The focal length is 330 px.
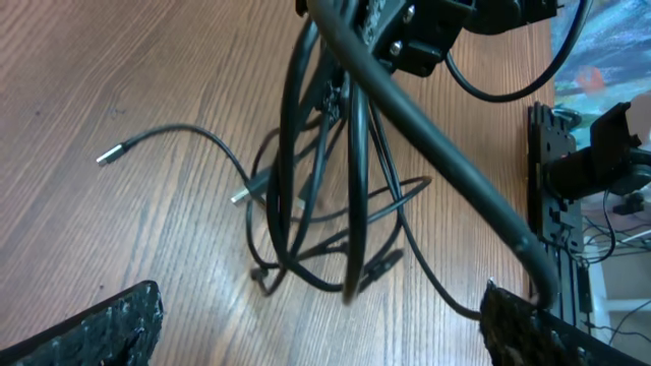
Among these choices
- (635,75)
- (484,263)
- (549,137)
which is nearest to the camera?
(484,263)

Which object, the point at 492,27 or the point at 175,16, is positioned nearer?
the point at 492,27

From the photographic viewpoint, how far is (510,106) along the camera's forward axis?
0.562 m

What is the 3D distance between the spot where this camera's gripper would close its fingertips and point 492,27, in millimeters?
233

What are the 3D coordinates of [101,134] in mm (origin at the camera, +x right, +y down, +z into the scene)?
(-249, -54, 361)

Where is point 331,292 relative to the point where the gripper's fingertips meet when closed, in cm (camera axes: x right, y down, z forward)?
(0.6, 8.7, 27.2)

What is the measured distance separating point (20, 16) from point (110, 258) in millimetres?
311

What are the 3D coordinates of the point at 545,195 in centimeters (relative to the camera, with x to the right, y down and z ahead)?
(31.7, 1.8, 47.5)

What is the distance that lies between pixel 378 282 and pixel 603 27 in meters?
0.957

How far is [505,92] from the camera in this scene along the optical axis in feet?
1.880

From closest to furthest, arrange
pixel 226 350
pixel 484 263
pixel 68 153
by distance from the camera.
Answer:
pixel 226 350 → pixel 68 153 → pixel 484 263

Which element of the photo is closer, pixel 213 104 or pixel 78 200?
pixel 78 200

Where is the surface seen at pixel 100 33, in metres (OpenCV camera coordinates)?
(-0.279, -0.185, 0.403)

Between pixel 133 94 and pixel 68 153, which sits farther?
pixel 133 94

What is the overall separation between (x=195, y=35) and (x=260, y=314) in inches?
14.38

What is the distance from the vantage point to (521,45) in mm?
635

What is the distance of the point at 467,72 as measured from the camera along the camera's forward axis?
563 millimetres

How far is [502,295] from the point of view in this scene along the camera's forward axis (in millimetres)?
86

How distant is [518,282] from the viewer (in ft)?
1.450

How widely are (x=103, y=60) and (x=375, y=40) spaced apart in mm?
391

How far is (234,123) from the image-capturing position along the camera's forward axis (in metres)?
0.410

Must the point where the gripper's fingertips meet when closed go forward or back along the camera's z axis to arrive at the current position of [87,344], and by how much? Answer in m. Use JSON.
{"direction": "back", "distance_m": 0.030}

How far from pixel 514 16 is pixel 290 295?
318mm

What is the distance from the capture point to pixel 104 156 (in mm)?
354

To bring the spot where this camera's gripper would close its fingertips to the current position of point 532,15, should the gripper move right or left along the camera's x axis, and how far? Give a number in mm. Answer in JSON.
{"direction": "right", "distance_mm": 144}

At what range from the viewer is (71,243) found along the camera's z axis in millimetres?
318

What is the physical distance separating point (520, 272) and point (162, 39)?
56.9 centimetres
